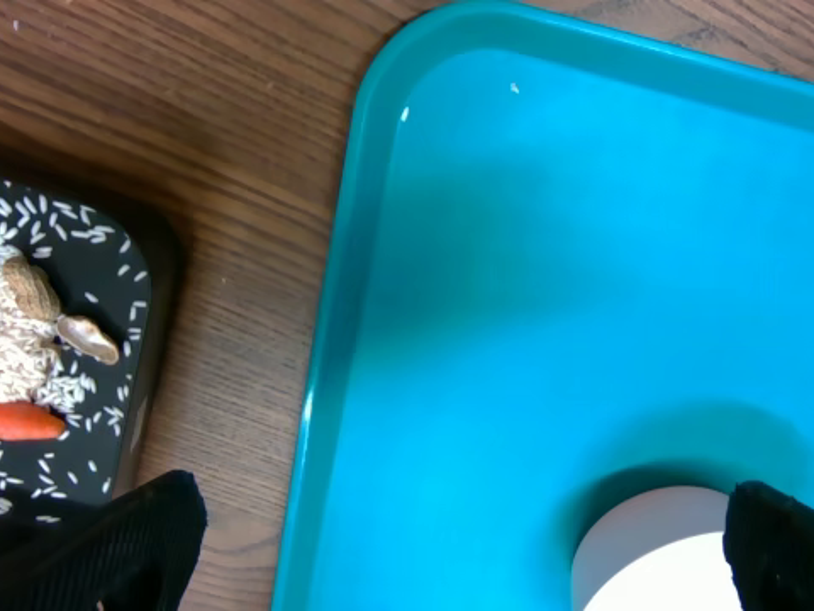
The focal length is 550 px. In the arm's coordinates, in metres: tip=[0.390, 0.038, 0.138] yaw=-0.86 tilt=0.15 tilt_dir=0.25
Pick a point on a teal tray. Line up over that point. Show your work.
Teal tray: at (662, 294)
Spot straight below the gripper: (442, 280)
Error right in the image ≈ 0.095 m
Error up in the image ≈ -0.006 m
Image right, in the arm's axes = (cos(yaw), sin(yaw)) = (cos(-0.86), sin(-0.86)) = (0.652, -0.758)
Image up, in the arm's axes = (-sin(yaw), cos(yaw)) = (0.758, 0.652)
Move = error right × image right + error up × image up = 0.095 × (0.652, -0.758) + (-0.006) × (0.758, 0.652) = (0.057, -0.076) m
Goal = tip + move = (0.390, 0.038) + (0.057, -0.076) = (0.447, -0.038) m
Length of the move = √(0.057² + (-0.076)²) = 0.095 m
Lined up to begin with (within 0.02 m)? 0.095 ≥ 0.02, so no
